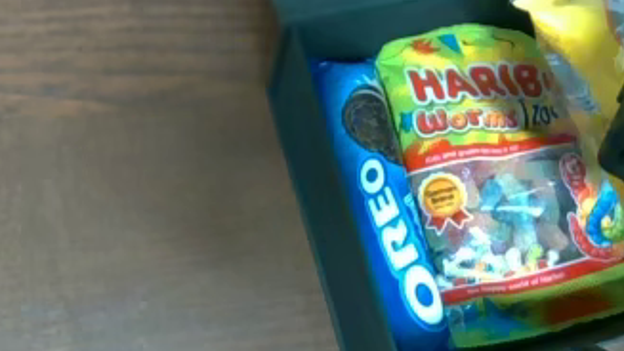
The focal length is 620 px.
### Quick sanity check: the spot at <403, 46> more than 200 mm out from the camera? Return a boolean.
true

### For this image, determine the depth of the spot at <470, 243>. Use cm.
33.7 cm from the camera.

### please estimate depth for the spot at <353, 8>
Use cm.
31.1 cm or so.

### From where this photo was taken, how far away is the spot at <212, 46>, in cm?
37.4 cm or so.

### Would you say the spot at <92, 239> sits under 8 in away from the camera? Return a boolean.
false

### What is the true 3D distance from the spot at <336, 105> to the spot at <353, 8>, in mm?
I get 50 mm.

